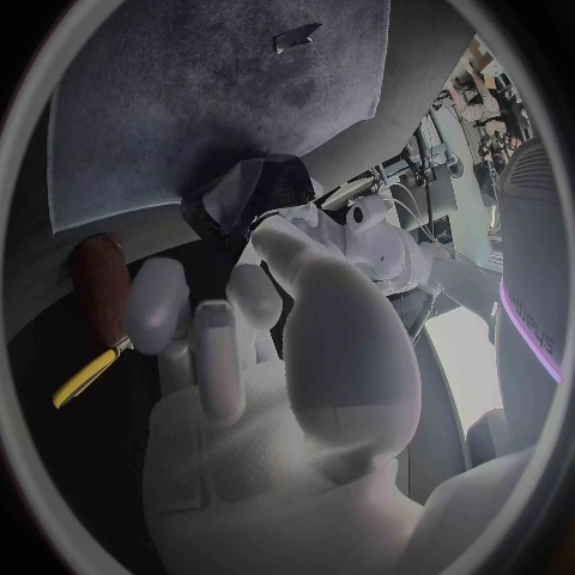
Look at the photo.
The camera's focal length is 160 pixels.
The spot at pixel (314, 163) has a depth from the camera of 309 mm.
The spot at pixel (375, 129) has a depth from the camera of 245 mm.
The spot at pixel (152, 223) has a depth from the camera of 189 mm.
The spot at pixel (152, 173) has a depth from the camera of 116 mm.
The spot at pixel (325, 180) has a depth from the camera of 449 mm.
